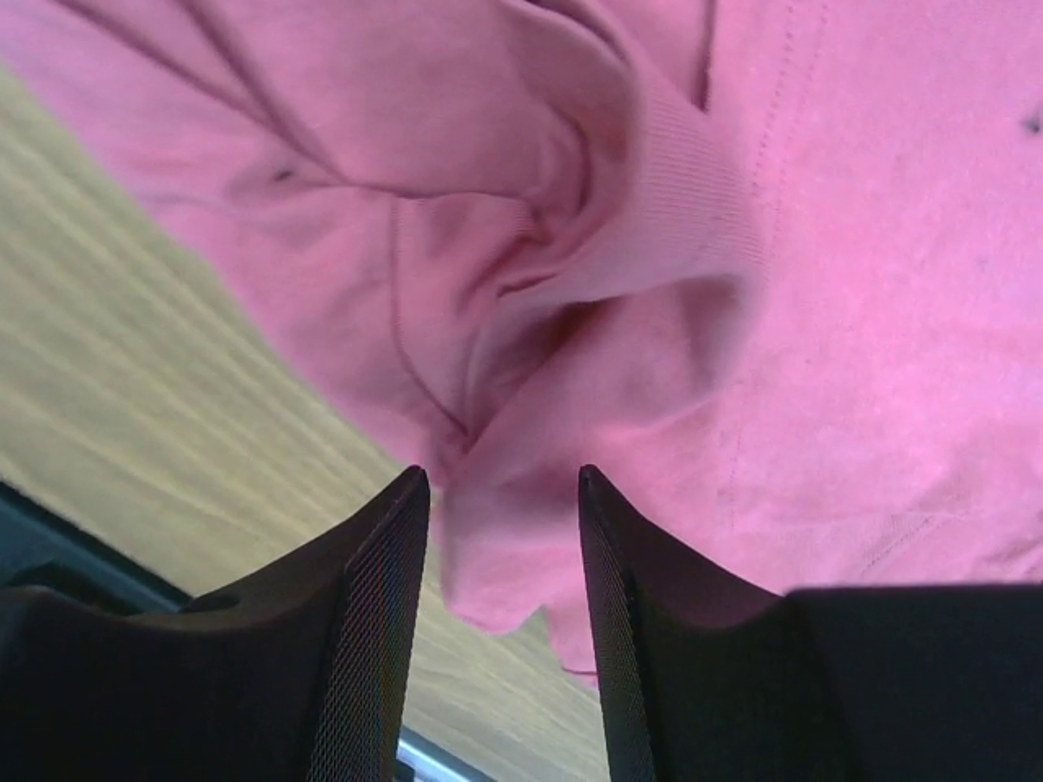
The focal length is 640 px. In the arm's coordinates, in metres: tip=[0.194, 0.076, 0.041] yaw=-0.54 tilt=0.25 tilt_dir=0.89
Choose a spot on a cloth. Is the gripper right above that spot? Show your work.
Cloth: pixel (701, 248)
Going straight down, the gripper lands at: (499, 457)
Offset right in the picture ≈ 0.041 m
Offset up in the picture ≈ 0.052 m
Picture right, in the arm's axes = (cos(yaw), sin(yaw)) = (cos(-0.54), sin(-0.54)) = (0.858, -0.514)
Picture up, in the arm's axes = (-sin(yaw), cos(yaw)) = (0.514, 0.858)
Move = offset right * picture right + offset up * picture up = 0.041 * (0.858, -0.514) + 0.052 * (0.514, 0.858) = (0.062, 0.024) m
Target = tip + move = (0.194, 0.076) + (0.062, 0.024) = (0.256, 0.100) m
Distance to move = sqrt(0.062^2 + 0.024^2) = 0.066 m
Lined up (within 0.02 m)? 0.066 >= 0.02, so no
